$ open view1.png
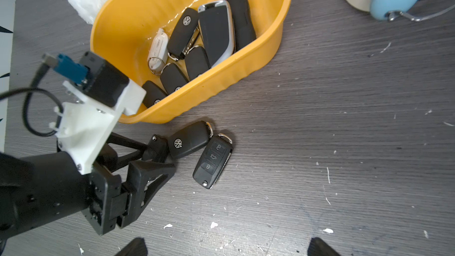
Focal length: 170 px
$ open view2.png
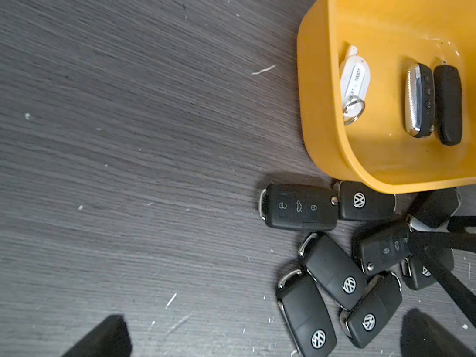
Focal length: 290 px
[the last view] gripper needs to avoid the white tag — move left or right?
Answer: left
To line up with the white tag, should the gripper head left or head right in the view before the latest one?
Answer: left
